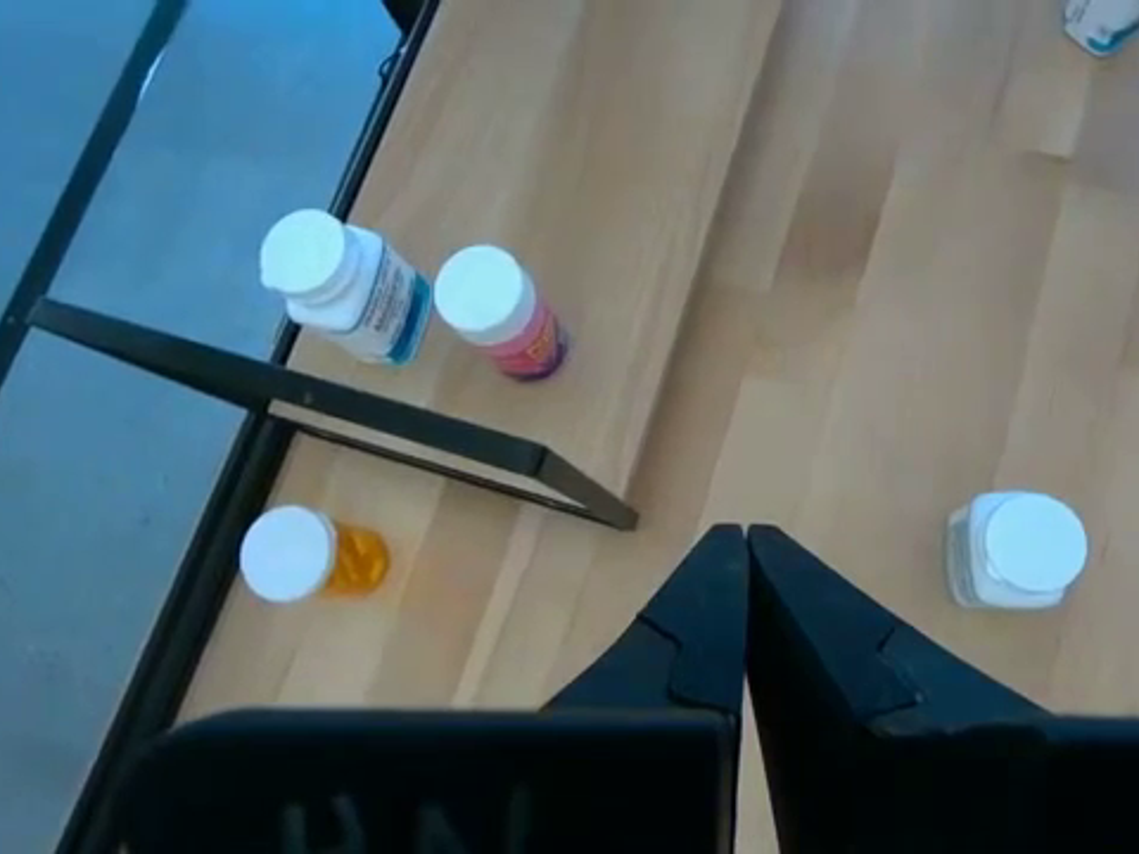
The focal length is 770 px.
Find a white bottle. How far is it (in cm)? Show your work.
Position in the image: (352, 288)
Opposite edges: (267, 238), (423, 328)
Size in the image = sqrt((423 - 267)^2 + (328 - 238)^2) = 180 px
True size ≈ 8.4 cm
Depth = focal length * true size / size in the image = 770 * 8.4 / 180 = 35.9 cm
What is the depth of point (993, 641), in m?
0.375
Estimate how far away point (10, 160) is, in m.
1.525
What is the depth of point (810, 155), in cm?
45.0
